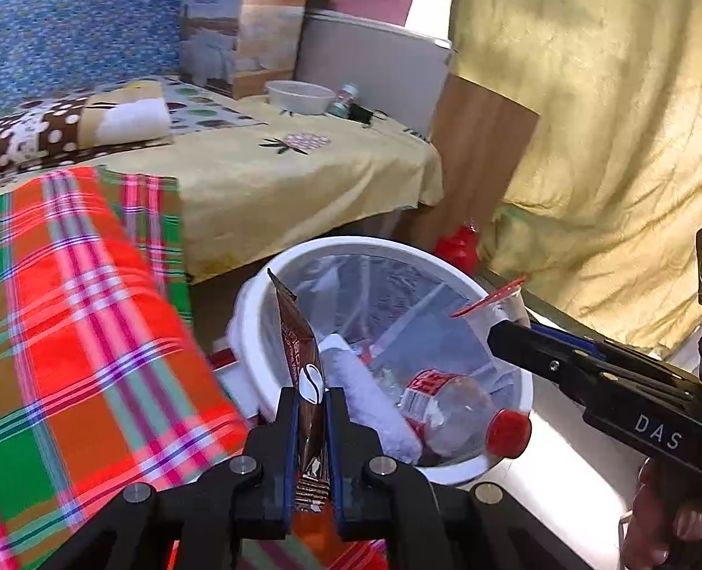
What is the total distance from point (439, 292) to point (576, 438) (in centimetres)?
97.6

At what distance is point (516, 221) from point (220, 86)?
1079mm

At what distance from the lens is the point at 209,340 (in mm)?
632

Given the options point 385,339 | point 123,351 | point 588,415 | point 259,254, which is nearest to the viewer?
point 588,415

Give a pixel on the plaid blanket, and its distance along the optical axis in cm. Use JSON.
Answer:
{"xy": [38, 340], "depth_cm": 15.2}

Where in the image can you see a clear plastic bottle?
(448, 408)

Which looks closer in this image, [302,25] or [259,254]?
[259,254]

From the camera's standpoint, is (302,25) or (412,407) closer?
(412,407)

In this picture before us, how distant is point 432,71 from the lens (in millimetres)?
893

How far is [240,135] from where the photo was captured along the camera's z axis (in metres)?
0.722

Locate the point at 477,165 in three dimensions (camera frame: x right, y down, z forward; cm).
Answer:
(38.1, -35.7, 94.5)

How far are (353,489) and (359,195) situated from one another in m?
0.780

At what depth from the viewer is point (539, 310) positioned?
3.408ft

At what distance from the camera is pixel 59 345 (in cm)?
15.7

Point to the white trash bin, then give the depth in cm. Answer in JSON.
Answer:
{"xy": [252, 323], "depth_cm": 22.3}

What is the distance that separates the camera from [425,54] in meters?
0.881

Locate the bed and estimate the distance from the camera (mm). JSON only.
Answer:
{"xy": [297, 177], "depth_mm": 649}

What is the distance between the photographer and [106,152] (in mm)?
528

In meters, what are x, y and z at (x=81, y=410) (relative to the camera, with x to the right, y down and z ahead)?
(-0.147, 0.067, 0.138)

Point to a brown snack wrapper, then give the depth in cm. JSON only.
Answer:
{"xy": [299, 358], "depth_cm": 13.8}

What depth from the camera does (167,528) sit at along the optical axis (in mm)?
56

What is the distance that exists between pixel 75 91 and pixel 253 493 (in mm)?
1428
